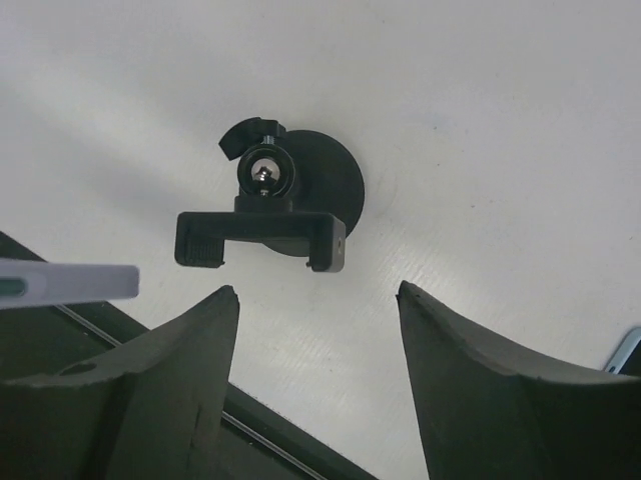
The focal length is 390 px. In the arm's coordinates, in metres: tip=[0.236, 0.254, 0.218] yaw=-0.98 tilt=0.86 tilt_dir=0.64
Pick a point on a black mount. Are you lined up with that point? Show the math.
Black mount: at (305, 172)
Spot straight below the gripper: (334, 259)
Offset right in the image ≈ -0.025 m
Offset up in the image ≈ 0.076 m
Image right, in the arm's axes = (cos(yaw), sin(yaw)) = (cos(-0.98), sin(-0.98)) = (0.557, -0.830)
Image up, in the arm's axes = (-sin(yaw), cos(yaw)) = (0.830, 0.557)
Move = offset right * image right + offset up * image up = -0.025 * (0.557, -0.830) + 0.076 * (0.830, 0.557) = (0.049, 0.063) m
New position = tip + move = (0.236, 0.254) + (0.049, 0.063) = (0.285, 0.317) m
Length of the move = sqrt(0.049^2 + 0.063^2) = 0.080 m
Lined up (within 0.02 m)? 0.080 >= 0.02, so no
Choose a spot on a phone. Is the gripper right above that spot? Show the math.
Phone: at (624, 362)
Spot straight below the gripper: (334, 259)
Offset right in the image ≈ 0.250 m
Offset up in the image ≈ -0.088 m
Image right, in the arm's axes = (cos(yaw), sin(yaw)) = (cos(-0.98), sin(-0.98)) = (0.557, -0.830)
Image up, in the arm's axes = (-sin(yaw), cos(yaw)) = (0.830, 0.557)
Move = offset right * image right + offset up * image up = 0.250 * (0.557, -0.830) + (-0.088) * (0.830, 0.557) = (0.066, -0.257) m
New position = tip + move = (0.236, 0.254) + (0.066, -0.257) = (0.302, -0.003) m
Length of the move = sqrt(0.066^2 + (-0.257)^2) = 0.265 m
Lined up (within 0.02 m)? 0.265 >= 0.02, so no
